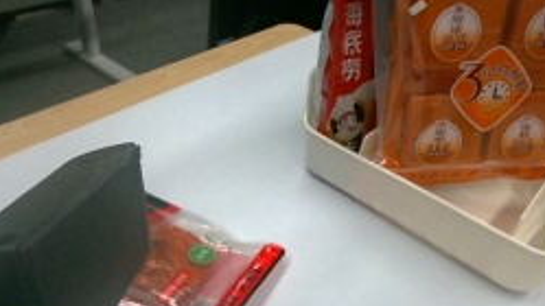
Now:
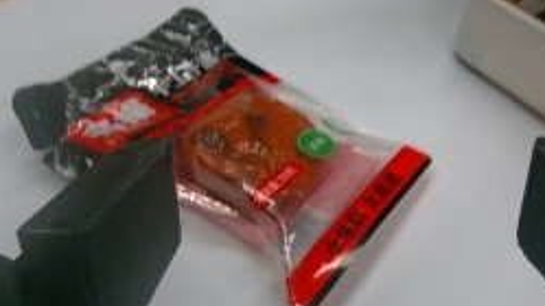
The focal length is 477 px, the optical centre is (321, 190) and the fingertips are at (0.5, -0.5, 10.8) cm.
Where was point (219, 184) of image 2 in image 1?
[137, 292]
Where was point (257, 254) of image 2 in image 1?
out of view
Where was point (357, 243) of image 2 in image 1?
out of view
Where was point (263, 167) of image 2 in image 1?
[166, 276]
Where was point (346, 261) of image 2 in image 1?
out of view
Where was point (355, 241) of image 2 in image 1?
out of view
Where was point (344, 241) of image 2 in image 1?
out of view
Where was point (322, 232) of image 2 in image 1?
out of view
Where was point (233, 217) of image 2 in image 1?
out of view
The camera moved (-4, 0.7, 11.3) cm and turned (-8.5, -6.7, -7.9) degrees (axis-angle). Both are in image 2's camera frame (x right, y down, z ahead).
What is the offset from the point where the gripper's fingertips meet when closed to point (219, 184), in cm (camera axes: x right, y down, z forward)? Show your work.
Match in image 1: (137, 292)
Lens distortion: small
With the camera's turn undone = (137, 292) rotated by (8.5, 6.7, 7.9) degrees = (194, 197)
Disparity in x = 194 - 219 = -25 px
Pixels from centre = 194 - 321 = -127 px
Depth = (focal length * move right - pixels from centre * move ahead) / disparity = (477 * (-4) - (-127) * 11.3) / (-25) = (-1908 - (-1435.1)) / (-25) = -472.9 / (-25) = 18.9 cm
Right of the camera = (x - centre x) * depth / focal length = (219 - 321) * 18.9 / 477 = -4.0 cm
Down from the camera = (y - centre y) * depth / focal length = (184 - 190) * 18.9 / 477 = -0.2 cm
From the fingertips = (right, down, depth) - fingertips = (-4.0, -0.2, 18.9) - (0.5, -0.5, 10.8) = (-4.5, 0.3, 8.1) cm
Between the fingers? no
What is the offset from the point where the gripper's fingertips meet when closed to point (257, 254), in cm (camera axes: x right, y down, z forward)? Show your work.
Match in image 1: out of view, so can't triangulate
Depth by eye ≈ 19.1 cm
Right of the camera = (x - centre x) * depth / focal length = (257 - 321) * 19.1 / 477 = -2.6 cm
Down from the camera = (y - centre y) * depth / focal length = (254 - 190) * 19.1 / 477 = 2.6 cm
From the fingertips = (right, down, depth) - fingertips = (-2.6, 2.6, 19.1) - (0.5, -0.5, 10.8) = (-3.1, 3.1, 8.3) cm
Between the fingers? no
